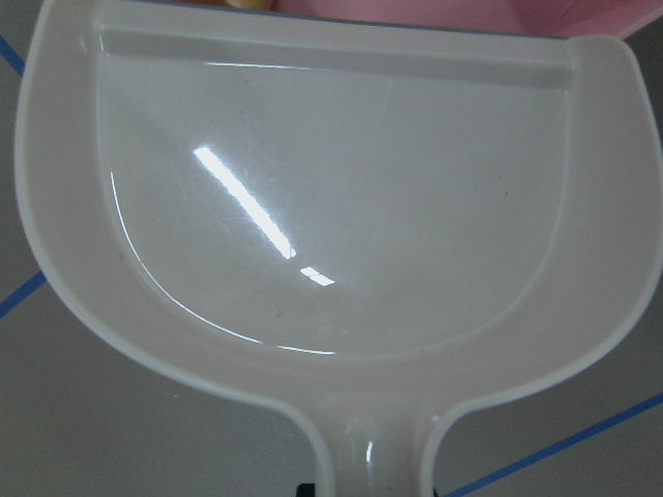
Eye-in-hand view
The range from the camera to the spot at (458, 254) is 8.0 inches.
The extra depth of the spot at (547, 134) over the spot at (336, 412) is 2.9 inches.
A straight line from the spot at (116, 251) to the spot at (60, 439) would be 15.4 inches long.
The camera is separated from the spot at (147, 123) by 8.0 inches.
